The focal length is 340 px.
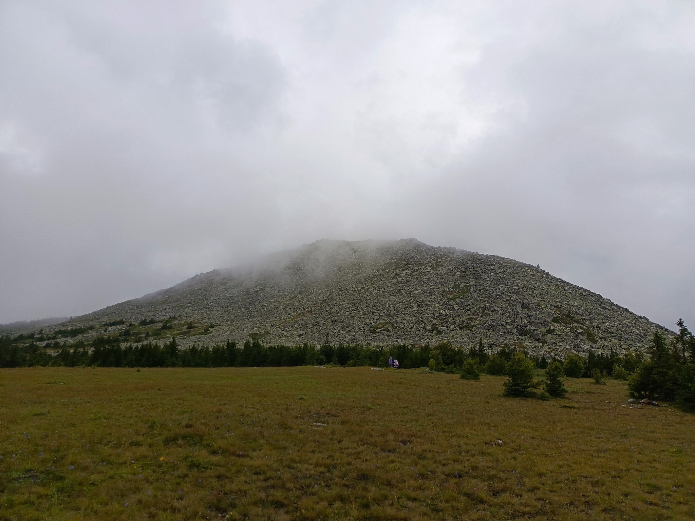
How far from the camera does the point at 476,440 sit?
18734mm

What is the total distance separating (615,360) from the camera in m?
74.3

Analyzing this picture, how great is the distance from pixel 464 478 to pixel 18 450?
18.9 meters

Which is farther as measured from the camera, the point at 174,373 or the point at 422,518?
the point at 174,373

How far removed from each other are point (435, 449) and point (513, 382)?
22275mm

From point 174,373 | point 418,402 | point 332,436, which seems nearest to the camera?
point 332,436

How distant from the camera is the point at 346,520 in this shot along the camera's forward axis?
10539mm

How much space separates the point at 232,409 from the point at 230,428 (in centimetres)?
563

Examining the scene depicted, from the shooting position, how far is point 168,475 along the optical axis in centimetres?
1347

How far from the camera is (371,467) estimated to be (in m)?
14.6

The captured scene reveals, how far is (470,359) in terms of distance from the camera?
6072 centimetres

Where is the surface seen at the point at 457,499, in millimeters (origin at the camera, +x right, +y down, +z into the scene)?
(3889, 8431, 12156)

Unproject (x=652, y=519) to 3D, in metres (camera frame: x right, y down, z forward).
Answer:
(9.54, 8.09, 10.76)

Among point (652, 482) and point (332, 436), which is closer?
point (652, 482)

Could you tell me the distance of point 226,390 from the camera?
35.1 meters

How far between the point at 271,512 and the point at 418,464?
23.2 feet

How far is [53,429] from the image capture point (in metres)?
18.6

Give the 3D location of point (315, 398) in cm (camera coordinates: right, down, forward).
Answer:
(-283, 1233, 3070)

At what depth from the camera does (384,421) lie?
22.7m

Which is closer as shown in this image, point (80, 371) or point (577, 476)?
point (577, 476)

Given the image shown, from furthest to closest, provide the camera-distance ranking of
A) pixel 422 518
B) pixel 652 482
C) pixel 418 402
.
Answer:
pixel 418 402 → pixel 652 482 → pixel 422 518

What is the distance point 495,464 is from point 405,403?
1433cm

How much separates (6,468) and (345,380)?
115ft
